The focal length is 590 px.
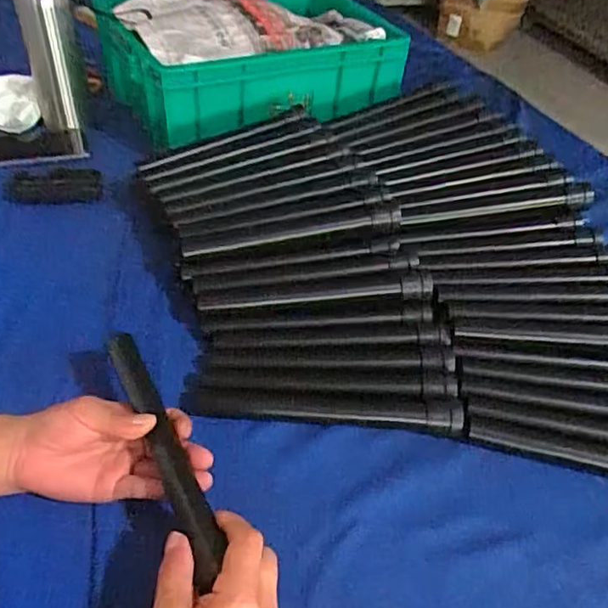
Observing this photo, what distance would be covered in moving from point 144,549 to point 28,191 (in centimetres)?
50.9

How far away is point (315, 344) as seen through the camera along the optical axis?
1.943 ft

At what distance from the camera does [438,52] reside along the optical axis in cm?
110.1

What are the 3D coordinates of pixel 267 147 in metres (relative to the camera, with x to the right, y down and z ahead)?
(-0.044, -0.191, 0.752)

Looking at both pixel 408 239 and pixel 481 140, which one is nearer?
pixel 408 239

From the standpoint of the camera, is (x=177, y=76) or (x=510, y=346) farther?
(x=177, y=76)

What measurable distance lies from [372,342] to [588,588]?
0.288 meters

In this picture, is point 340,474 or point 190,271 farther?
point 190,271

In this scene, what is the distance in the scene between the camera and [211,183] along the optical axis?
0.695 m

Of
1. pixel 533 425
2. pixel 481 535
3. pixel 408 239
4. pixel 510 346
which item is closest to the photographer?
pixel 481 535

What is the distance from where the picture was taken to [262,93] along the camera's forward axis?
81.6cm

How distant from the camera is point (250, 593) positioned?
33.8 centimetres

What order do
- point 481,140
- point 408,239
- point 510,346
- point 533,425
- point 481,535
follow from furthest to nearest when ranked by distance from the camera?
point 481,140, point 408,239, point 510,346, point 533,425, point 481,535

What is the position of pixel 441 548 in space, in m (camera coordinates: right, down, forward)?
(0.111, 0.199, 0.458)

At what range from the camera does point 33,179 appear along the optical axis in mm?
773

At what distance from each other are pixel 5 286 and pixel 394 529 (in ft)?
1.983

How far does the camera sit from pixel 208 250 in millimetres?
626

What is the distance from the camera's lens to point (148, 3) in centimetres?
83.6

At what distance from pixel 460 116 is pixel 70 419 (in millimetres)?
666

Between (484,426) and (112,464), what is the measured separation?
13.06 inches

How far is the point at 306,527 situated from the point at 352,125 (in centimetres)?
56.2

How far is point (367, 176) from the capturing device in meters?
0.709

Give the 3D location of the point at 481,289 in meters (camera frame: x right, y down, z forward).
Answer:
(0.195, -0.015, 0.645)
